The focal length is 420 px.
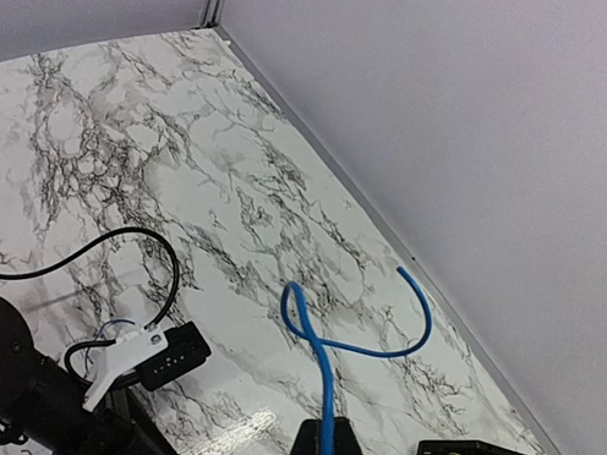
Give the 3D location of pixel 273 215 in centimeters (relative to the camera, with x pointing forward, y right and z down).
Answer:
(55.9, -4.0, -1.5)

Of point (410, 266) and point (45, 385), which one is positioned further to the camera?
point (410, 266)

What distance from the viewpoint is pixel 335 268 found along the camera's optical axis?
1.781 feet

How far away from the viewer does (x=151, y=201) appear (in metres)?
0.506

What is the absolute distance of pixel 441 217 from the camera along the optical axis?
1.826 feet

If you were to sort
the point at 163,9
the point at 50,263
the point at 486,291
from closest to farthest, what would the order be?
the point at 50,263, the point at 486,291, the point at 163,9

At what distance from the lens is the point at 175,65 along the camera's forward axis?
680 millimetres

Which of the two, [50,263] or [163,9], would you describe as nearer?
[50,263]

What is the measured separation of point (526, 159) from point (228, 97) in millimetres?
471

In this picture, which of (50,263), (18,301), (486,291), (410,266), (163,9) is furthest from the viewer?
(163,9)

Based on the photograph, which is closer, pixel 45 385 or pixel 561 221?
pixel 45 385

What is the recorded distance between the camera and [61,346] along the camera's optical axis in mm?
366

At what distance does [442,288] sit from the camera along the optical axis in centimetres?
58.8

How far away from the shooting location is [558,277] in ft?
1.454

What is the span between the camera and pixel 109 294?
419 mm

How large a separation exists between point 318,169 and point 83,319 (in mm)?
401

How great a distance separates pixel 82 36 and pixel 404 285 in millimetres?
730

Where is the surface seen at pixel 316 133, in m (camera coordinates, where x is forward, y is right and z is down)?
(0.694, 0.021, -0.156)

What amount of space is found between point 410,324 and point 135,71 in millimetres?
582

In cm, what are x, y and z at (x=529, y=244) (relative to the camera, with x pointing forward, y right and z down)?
(46.3, 27.4, 2.1)

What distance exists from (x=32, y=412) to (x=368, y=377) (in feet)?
1.180

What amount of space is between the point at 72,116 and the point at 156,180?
174mm

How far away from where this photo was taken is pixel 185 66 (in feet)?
2.245
